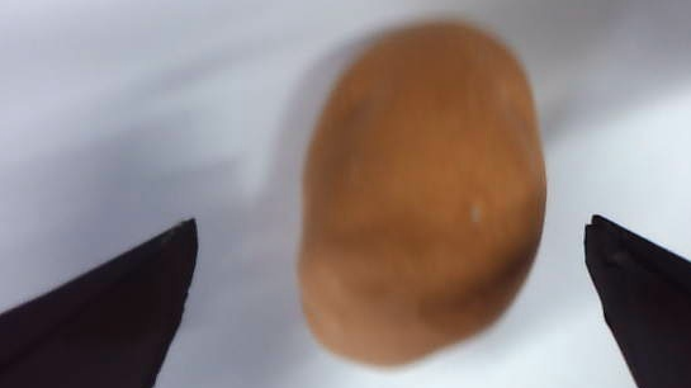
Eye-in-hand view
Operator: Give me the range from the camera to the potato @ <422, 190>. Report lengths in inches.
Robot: 5.5in.
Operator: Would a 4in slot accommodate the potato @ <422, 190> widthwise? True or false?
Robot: True.
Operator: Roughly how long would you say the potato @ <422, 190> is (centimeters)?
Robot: 10.1cm.
